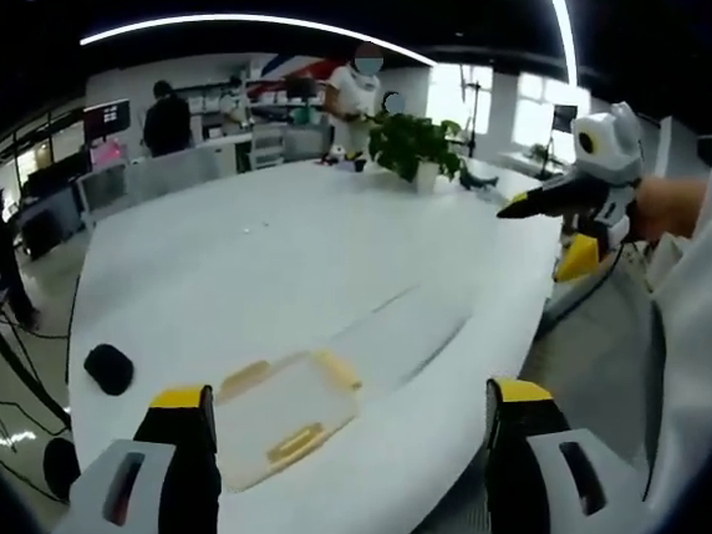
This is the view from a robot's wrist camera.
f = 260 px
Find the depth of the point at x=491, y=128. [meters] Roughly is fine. around 4.7 m
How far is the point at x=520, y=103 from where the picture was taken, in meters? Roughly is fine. around 4.0 m
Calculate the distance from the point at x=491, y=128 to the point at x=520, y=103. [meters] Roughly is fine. around 1.0 m
